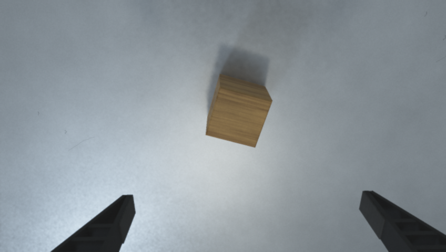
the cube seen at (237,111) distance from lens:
0.167 m
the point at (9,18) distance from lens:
0.175 m
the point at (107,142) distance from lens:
0.207 m
